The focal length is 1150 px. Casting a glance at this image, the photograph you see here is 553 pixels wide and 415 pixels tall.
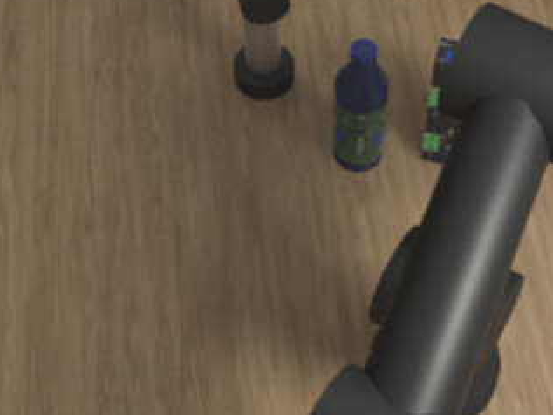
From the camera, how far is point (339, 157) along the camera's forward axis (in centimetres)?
136.6

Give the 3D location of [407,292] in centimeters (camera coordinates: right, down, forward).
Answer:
(9.9, 6.5, 87.5)

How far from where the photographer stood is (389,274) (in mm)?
1060

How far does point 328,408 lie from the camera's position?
2.725 feet

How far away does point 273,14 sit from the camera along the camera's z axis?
131.9 cm

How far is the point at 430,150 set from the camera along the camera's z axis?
136.1cm

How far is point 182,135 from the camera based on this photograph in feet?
4.623

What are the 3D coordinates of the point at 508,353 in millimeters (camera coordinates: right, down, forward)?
(250, 159, 1233)

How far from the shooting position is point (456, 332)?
2.802 feet

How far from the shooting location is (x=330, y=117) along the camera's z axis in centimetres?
142.0

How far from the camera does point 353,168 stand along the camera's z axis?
1.367 meters
